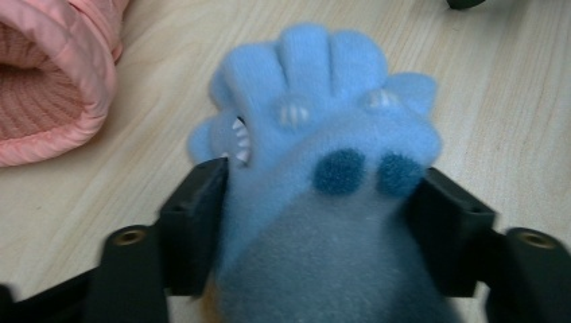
Tell me the distance from the camera to the pink glove at pixel column 46, row 88. Reply in plain English.

It's 9.4 cm away.

Hey, which is nearer the camera, the surface at column 432, row 197 or the surface at column 111, row 41? Reply in plain English.

Closer: the surface at column 432, row 197

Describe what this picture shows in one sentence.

A black gripper is positioned around a fuzzy blue glove-like item on a light wood-grain surface, with a pink item with a knitted lining at the left and part of a dark object at the top right.

Is the distance from the camera to the blue glove at pixel column 322, row 135 smaller than the distance from the camera to the surface at column 318, row 31?

yes

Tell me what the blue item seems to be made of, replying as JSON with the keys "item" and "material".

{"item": "blue item", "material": "soft, fuzzy fabric"}

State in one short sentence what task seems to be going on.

The gripper seems to be picking up or placing the fuzzy blue item.

How far into the scene is the surface at column 82, row 62, counting from the camera? Reply in plain English.

8.2 cm.

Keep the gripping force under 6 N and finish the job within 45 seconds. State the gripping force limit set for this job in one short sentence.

The gripping force must stay under 6 N.

